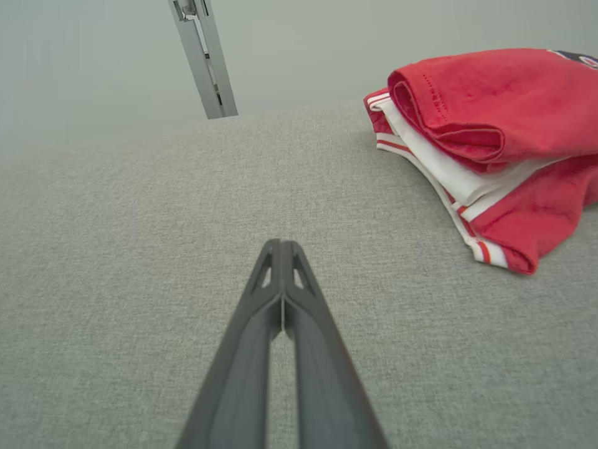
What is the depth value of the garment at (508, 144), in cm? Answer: about 16.5 cm
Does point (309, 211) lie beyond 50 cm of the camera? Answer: no
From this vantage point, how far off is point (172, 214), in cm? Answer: about 25.1 cm
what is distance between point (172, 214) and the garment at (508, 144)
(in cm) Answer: about 23.3 cm
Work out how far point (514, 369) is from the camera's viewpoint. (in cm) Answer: about 14.7 cm
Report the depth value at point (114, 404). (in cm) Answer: about 15.3 cm
